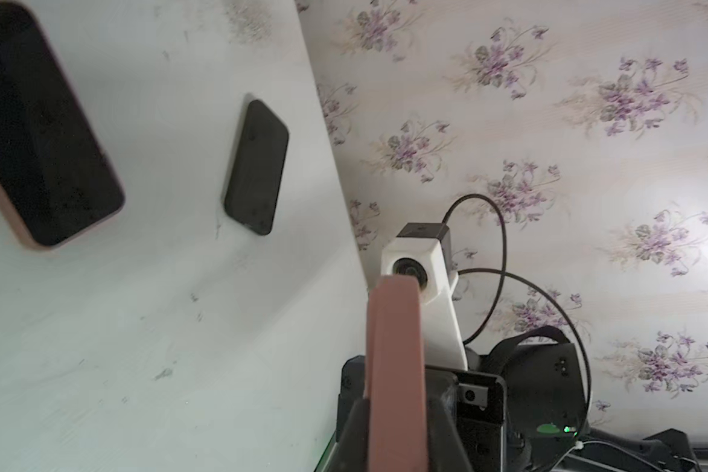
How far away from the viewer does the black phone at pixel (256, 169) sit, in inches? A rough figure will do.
Somewhere near 19 in.
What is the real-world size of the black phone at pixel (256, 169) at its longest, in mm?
Roughly 152 mm.
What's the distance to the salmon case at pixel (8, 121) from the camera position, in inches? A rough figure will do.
I'd say 10 in.
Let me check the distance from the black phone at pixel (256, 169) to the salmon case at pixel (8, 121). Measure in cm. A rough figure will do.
That's roughly 24 cm.
